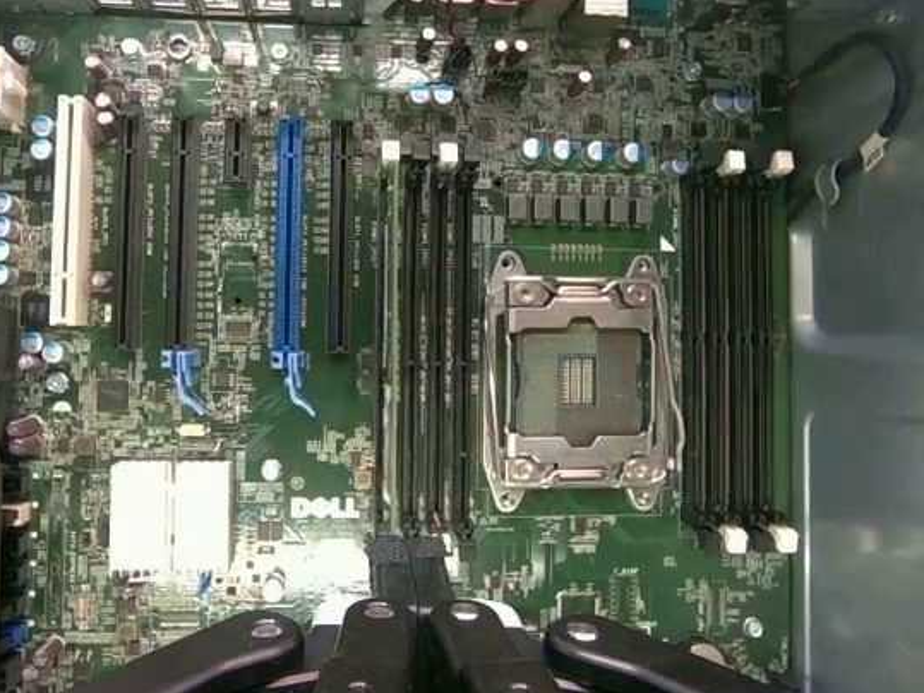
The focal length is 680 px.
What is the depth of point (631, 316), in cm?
27.0
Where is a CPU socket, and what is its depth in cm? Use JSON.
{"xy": [578, 405], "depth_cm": 27.1}
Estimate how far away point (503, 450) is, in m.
0.27
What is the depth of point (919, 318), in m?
0.22
